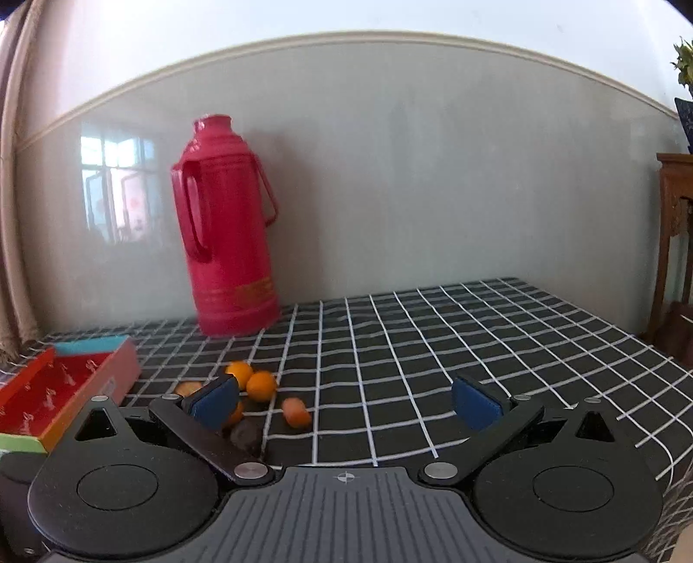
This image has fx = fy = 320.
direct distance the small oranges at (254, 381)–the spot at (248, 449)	96 millimeters
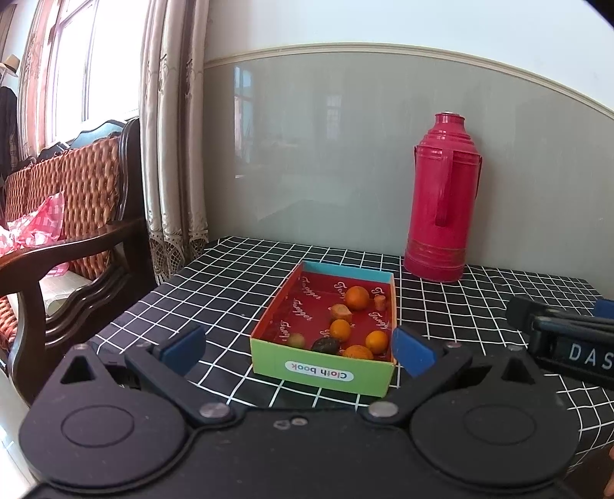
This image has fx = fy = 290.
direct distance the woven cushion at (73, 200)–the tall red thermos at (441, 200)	1157 millimeters
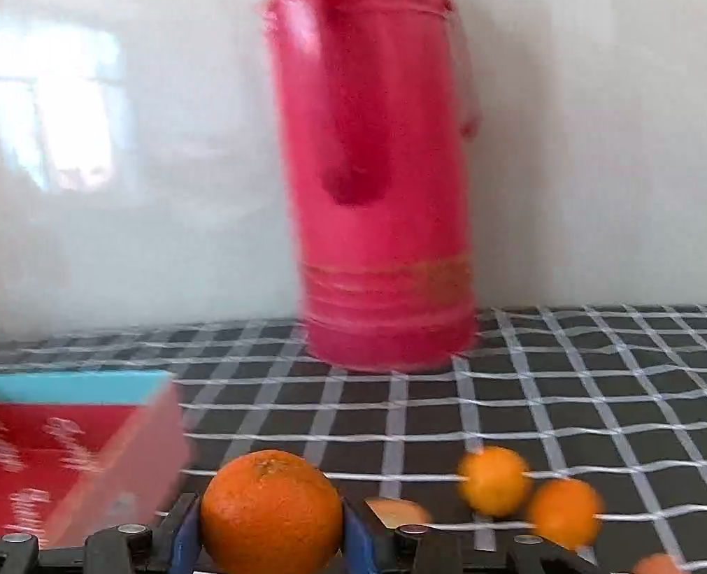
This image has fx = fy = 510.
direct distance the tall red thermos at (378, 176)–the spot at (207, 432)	201 millimeters
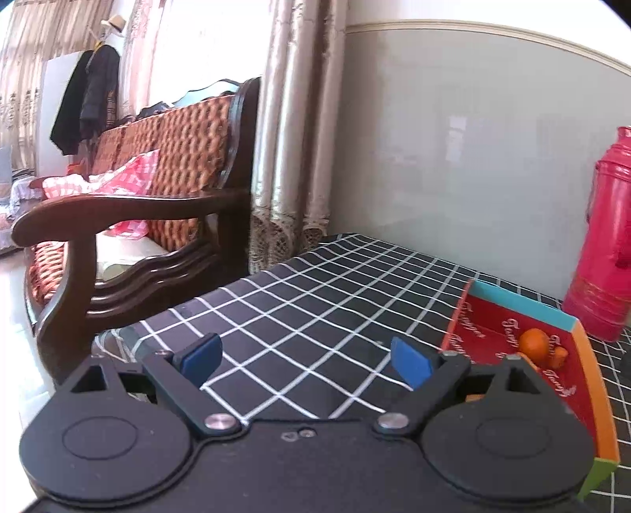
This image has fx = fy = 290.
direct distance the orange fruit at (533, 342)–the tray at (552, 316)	55 millimeters
